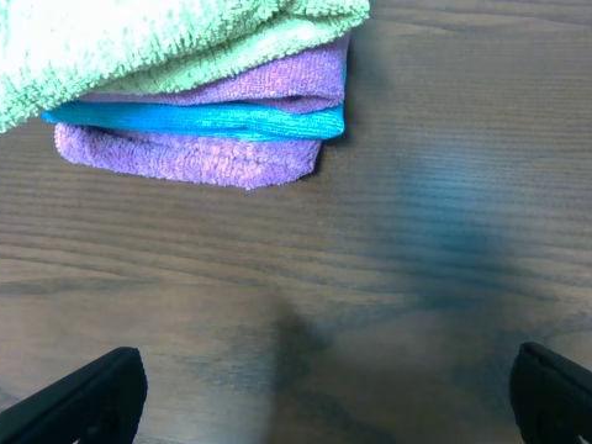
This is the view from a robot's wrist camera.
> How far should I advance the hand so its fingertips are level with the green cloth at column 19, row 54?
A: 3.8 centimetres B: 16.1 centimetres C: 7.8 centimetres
C
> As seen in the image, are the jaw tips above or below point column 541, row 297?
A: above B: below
B
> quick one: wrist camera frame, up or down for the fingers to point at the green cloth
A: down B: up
B
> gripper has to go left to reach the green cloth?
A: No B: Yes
B
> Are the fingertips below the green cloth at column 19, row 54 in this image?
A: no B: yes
B
